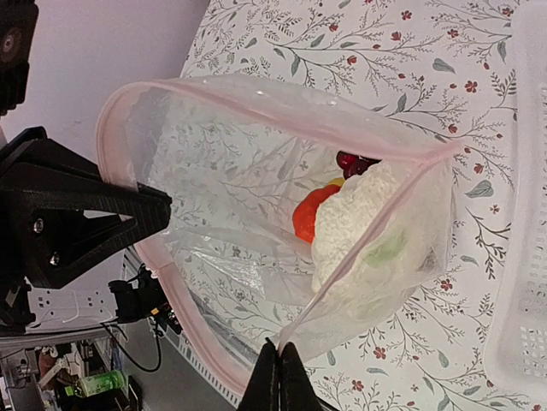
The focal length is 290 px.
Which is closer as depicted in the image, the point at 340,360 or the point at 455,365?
the point at 455,365

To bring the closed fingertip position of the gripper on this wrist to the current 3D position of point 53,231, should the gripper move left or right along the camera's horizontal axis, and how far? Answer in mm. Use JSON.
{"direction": "left", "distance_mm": 109}

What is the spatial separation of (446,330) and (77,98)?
2.574 ft

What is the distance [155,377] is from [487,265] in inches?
30.89

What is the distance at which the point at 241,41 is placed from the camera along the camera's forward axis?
51.6 centimetres

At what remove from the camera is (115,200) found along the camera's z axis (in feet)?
0.375

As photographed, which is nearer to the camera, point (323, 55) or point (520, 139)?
point (520, 139)

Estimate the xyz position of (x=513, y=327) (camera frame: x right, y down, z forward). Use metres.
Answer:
(0.265, 0.137, 0.228)

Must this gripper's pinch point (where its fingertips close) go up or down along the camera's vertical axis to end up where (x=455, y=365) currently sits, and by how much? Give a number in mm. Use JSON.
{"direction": "down", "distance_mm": 141}

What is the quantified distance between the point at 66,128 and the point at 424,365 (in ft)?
2.567

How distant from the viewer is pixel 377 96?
0.351 metres

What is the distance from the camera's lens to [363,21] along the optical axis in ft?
1.191

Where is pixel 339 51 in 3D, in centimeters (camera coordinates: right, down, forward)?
(9.6, -22.6, 38.7)

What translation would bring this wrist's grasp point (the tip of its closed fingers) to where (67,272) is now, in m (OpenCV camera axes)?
(-0.107, -0.017, 0.027)

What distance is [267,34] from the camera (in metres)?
0.476

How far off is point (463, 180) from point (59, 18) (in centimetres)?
77.4

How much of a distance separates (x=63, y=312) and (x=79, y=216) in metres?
0.368

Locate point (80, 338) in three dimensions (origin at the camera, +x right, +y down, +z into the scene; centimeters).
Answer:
(-57.6, 39.9, 66.9)

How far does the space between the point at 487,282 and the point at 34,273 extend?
39.3 centimetres

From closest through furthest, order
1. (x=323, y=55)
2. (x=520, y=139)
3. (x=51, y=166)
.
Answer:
(x=51, y=166)
(x=520, y=139)
(x=323, y=55)

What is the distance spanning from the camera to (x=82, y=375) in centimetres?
101.3

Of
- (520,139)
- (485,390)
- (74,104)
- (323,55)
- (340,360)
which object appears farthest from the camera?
(74,104)

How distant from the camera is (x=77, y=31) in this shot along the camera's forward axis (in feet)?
1.492

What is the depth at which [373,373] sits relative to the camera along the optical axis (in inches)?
12.92

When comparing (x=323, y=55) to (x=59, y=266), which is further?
(x=323, y=55)

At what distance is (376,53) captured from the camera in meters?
0.352

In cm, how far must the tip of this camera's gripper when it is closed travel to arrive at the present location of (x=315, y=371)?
35.0
